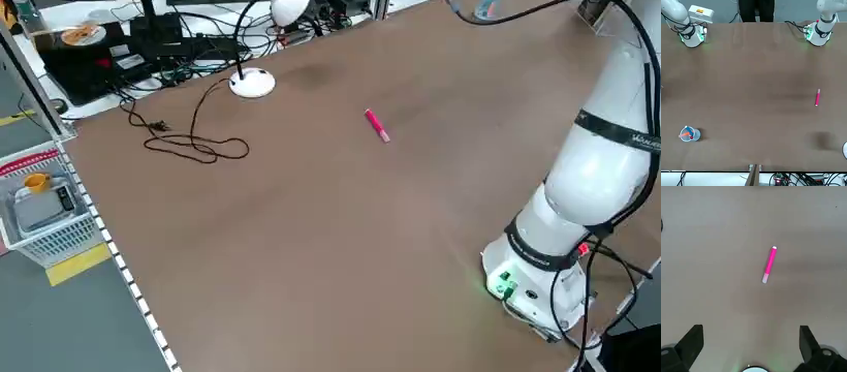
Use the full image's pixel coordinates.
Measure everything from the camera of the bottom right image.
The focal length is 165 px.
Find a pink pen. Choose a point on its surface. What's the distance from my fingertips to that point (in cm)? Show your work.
Where the fingertips would meet: at (752, 327), depth ≈ 15.6 cm
Pink pen: at (769, 264), depth ≈ 56.3 cm
Forward = object depth − fingertip depth = 56.3 − 15.6 = 40.7 cm
Right of the fingertips ≈ 3.7 cm
Down from the fingertips ≈ -8.4 cm
Distance = √(forward² + right² + down²) = √(40.7² + 3.7² + (-8.4)²) = 41.7 cm
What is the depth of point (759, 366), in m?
0.71
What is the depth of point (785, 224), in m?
0.54
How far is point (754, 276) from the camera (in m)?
0.58
